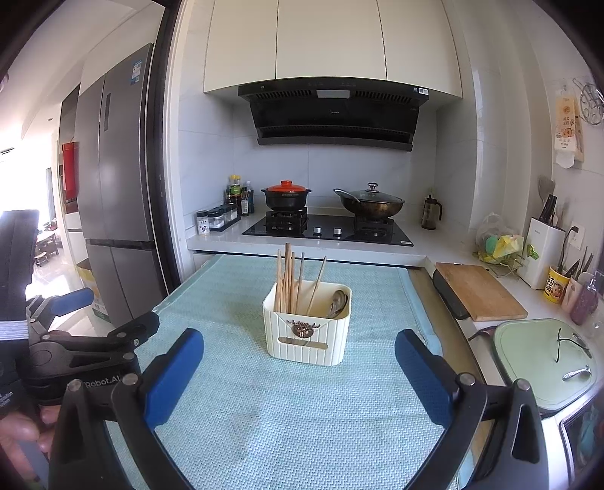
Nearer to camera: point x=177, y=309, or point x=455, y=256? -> point x=177, y=309
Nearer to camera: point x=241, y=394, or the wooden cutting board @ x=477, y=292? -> point x=241, y=394
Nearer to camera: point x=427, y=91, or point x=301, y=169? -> point x=427, y=91
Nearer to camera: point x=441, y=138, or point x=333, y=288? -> point x=333, y=288
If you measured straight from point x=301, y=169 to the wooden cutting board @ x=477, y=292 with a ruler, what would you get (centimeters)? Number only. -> 114.2
